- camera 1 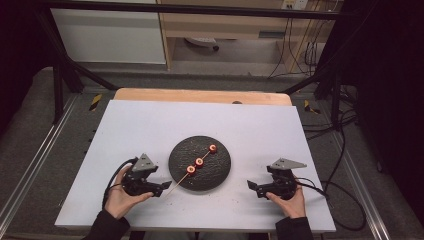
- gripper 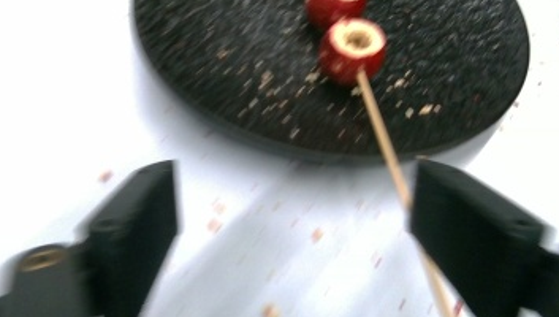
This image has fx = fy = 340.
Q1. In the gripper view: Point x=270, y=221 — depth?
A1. 5.8 in

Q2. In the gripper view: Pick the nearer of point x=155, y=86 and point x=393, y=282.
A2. point x=393, y=282

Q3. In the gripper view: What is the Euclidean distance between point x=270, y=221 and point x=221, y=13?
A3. 4.6 in

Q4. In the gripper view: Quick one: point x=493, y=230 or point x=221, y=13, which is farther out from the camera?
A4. point x=221, y=13

